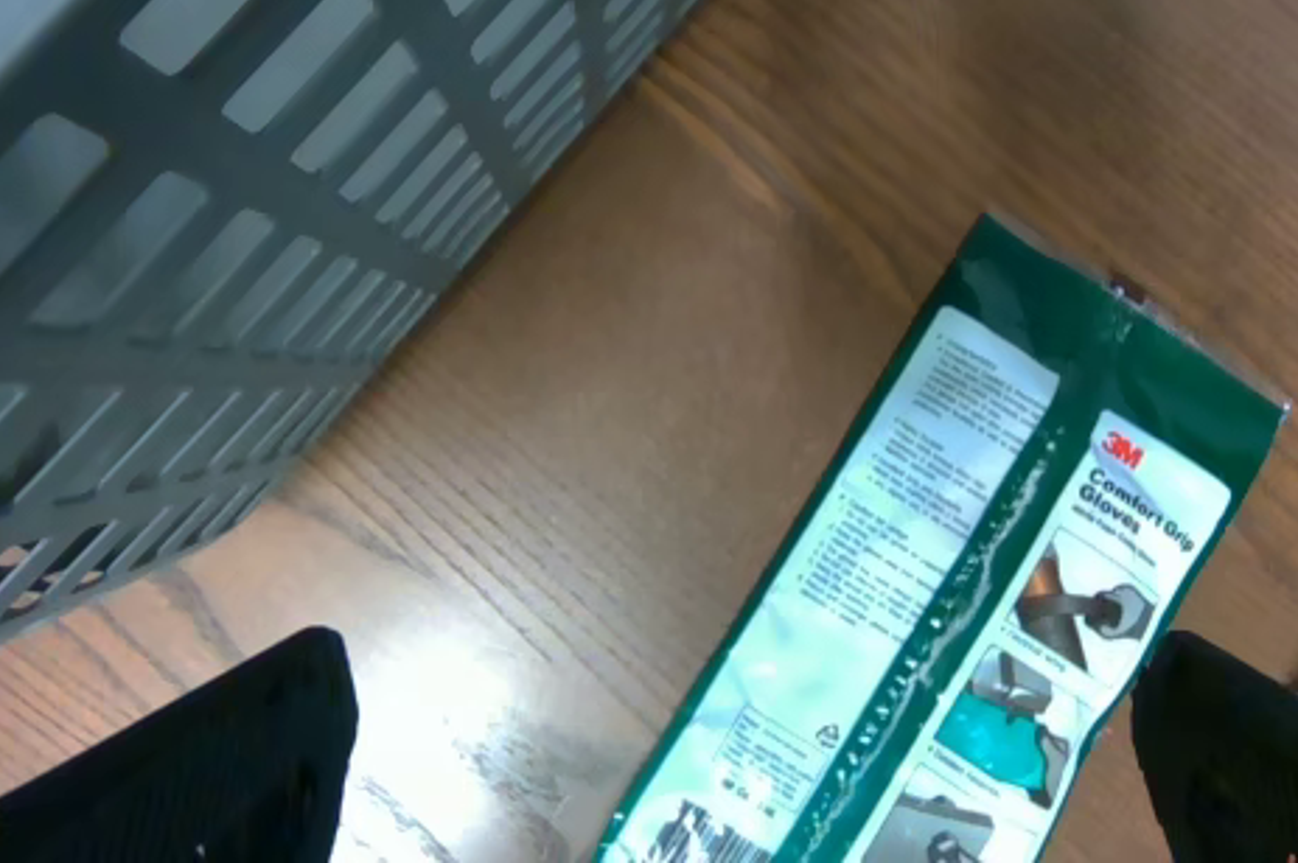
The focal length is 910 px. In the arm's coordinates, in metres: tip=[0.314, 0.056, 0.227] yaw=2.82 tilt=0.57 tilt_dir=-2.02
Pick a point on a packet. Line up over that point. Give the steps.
Packet: at (1027, 497)
Where the gripper would land: (682, 526)
Offset right in the picture ≈ 0.124 m
Offset up in the picture ≈ 0.012 m
Picture right, in the arm's axes = (cos(yaw), sin(yaw)) = (cos(2.82), sin(2.82)) = (-0.949, 0.316)
Picture up, in the arm's axes = (-sin(yaw), cos(yaw)) = (-0.316, -0.949)
Move = offset right · picture right + offset up · picture up = 0.124 · (-0.949, 0.316) + 0.012 · (-0.316, -0.949) = (-0.121, 0.028) m
New position = tip + move = (0.314, 0.056) + (-0.121, 0.028) = (0.193, 0.084) m
Distance to move = √((-0.121)² + 0.028²) = 0.124 m
Lined up before the move (within 0.02 m)? 0.124 ≥ 0.02, so no
